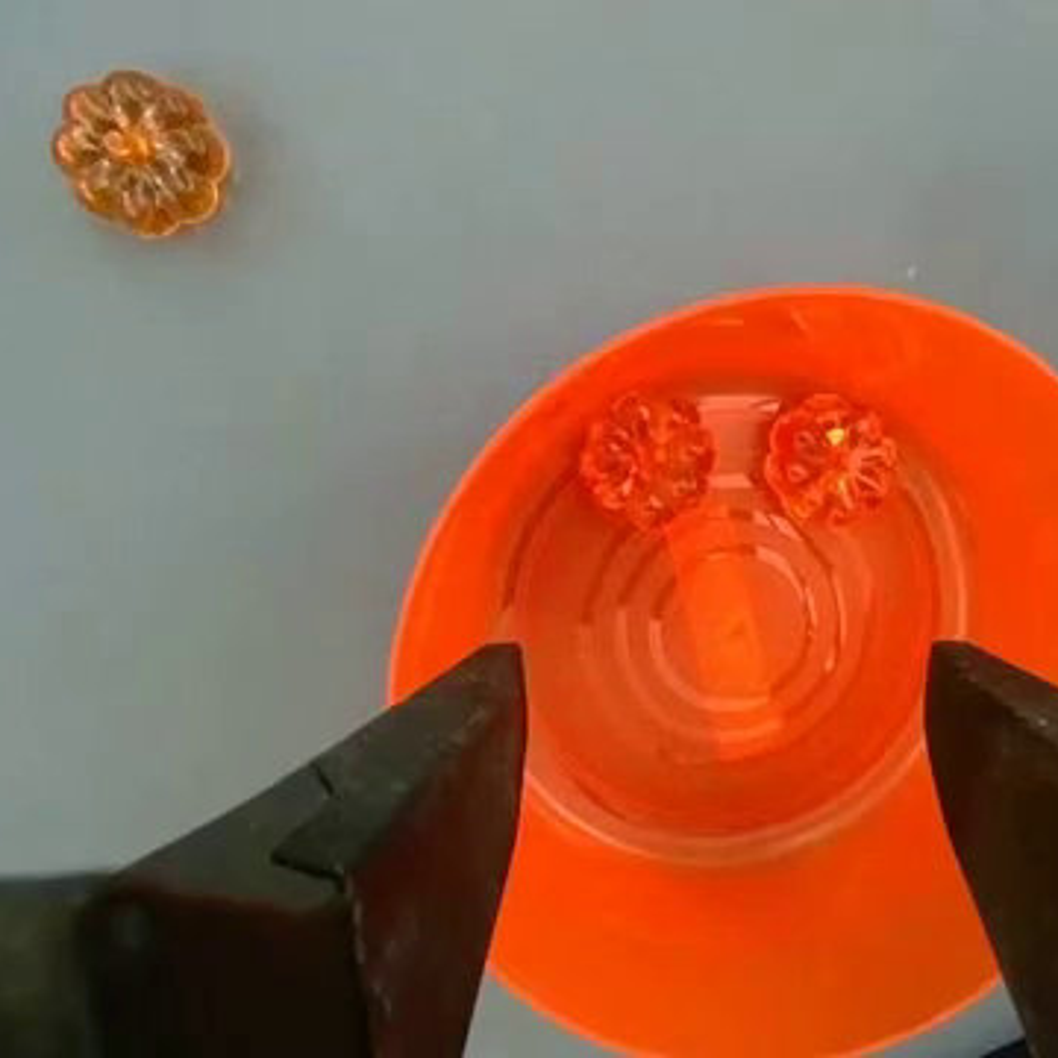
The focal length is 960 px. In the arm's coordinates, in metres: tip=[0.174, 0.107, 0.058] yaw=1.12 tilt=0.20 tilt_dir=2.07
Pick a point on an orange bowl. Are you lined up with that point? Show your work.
Orange bowl: at (783, 636)
Spot straight below the gripper: (654, 563)
Offset right in the picture: about 0.025 m
Offset up in the picture: about -0.016 m
Picture right, in the arm's axes = (cos(yaw), sin(yaw)) = (cos(1.12), sin(1.12)) = (0.436, 0.900)
Picture up, in the arm's axes = (-sin(yaw), cos(yaw)) = (-0.900, 0.436)
Move = offset right * picture right + offset up * picture up = 0.025 * (0.436, 0.900) + (-0.016) * (-0.900, 0.436) = (0.025, 0.016) m
Goal = tip + move = (0.174, 0.107) + (0.025, 0.016) = (0.199, 0.123) m
Length of the move = sqrt(0.025^2 + 0.016^2) = 0.030 m
Lined up (within 0.02 m)? 0.030 >= 0.02, so no
